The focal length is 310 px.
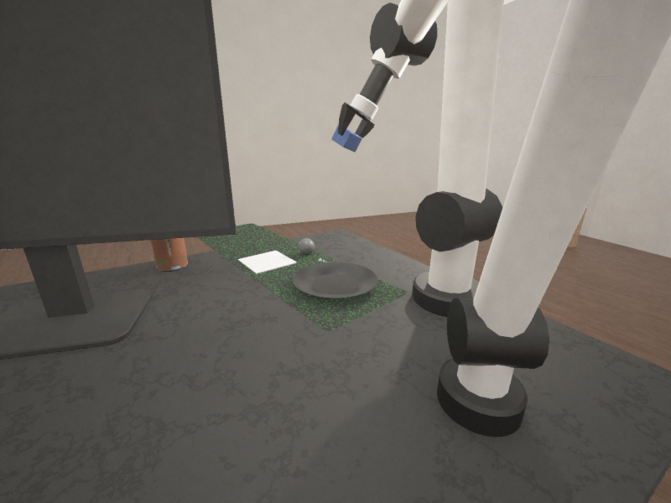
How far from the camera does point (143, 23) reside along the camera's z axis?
1.319ft

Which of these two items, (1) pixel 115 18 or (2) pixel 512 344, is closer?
(2) pixel 512 344

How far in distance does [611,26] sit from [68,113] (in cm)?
56.4

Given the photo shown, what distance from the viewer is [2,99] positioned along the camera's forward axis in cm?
39.2

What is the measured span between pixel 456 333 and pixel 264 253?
0.580 meters

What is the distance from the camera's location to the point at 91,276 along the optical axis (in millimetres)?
676

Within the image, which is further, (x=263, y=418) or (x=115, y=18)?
(x=115, y=18)

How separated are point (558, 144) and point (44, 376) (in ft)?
1.937

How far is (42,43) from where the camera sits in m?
0.384

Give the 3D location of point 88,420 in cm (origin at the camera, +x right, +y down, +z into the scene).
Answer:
(-26.5, 18.1, 33.2)

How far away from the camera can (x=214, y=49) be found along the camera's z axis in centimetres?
43.0

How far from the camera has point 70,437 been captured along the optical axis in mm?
314

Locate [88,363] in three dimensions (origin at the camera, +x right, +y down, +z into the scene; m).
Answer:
(-0.331, 0.150, 0.416)

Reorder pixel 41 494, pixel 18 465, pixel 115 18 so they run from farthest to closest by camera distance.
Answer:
pixel 115 18 > pixel 18 465 > pixel 41 494

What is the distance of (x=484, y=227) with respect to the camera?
494mm

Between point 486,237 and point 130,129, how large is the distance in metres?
0.574

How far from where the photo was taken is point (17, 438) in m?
0.312

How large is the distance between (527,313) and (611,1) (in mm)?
217

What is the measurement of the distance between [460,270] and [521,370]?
173mm

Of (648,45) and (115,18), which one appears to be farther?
(115,18)

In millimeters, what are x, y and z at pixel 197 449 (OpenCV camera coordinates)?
(-134, 193, 302)

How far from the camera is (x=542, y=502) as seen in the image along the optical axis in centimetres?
26.0

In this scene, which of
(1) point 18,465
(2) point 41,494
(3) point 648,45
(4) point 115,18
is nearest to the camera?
(3) point 648,45
